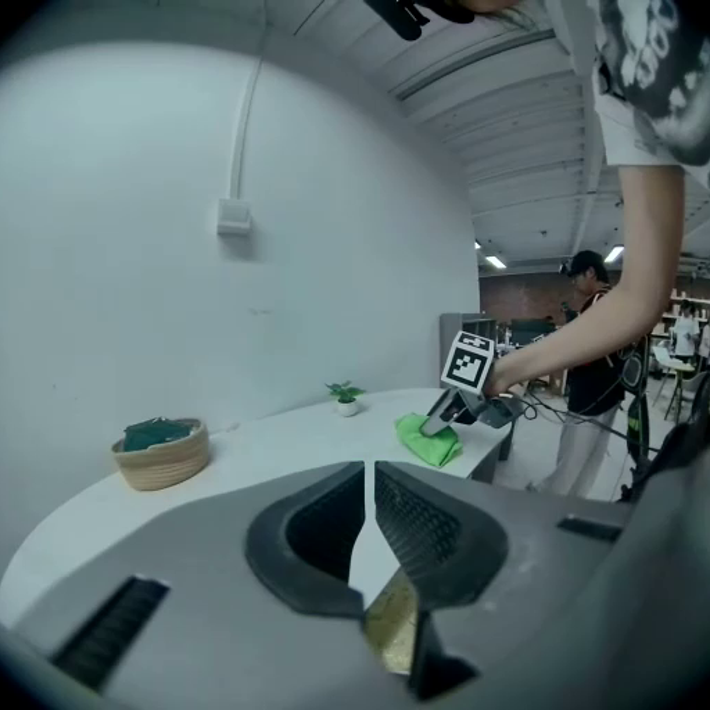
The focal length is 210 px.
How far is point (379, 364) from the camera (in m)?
0.910
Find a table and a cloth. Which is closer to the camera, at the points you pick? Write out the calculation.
Table: pixel (280, 437), depth: about 48.4 cm
Cloth: pixel (426, 438), depth: about 38.6 cm
Depths: 38.6 < 48.4
Closer: cloth
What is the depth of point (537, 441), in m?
1.724
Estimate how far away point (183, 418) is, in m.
0.429
